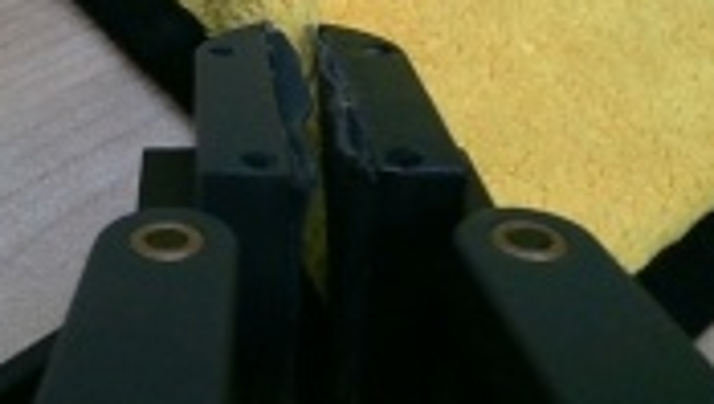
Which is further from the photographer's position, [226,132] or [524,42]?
[524,42]

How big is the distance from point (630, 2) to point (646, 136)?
0.075 ft

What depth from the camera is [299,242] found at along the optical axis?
0.265 ft

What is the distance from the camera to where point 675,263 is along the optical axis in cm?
13.0

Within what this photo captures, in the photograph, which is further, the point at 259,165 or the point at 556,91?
the point at 556,91

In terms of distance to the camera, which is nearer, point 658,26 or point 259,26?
point 259,26

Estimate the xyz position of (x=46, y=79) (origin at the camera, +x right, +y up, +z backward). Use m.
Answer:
(-0.040, 0.016, -0.110)

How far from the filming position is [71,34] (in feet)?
0.372

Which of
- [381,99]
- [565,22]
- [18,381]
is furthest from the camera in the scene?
[565,22]

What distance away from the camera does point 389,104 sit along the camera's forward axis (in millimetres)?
89

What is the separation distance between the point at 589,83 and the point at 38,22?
8.0 centimetres

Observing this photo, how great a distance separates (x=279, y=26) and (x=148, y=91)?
0.068 ft

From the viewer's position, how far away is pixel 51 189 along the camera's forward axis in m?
0.106

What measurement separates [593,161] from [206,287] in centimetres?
7.9

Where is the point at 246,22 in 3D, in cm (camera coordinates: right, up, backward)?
(-1.3, 2.1, -10.2)

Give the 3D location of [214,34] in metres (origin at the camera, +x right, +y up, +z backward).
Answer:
(-0.016, 0.019, -0.097)

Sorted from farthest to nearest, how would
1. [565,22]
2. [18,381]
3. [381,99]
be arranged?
1. [565,22]
2. [381,99]
3. [18,381]

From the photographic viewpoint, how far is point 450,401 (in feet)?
0.272

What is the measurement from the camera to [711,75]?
143mm

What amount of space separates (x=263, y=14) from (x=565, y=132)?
0.166ft

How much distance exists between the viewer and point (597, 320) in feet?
0.224

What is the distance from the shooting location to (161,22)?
4.05 inches

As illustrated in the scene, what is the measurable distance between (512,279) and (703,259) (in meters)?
0.069
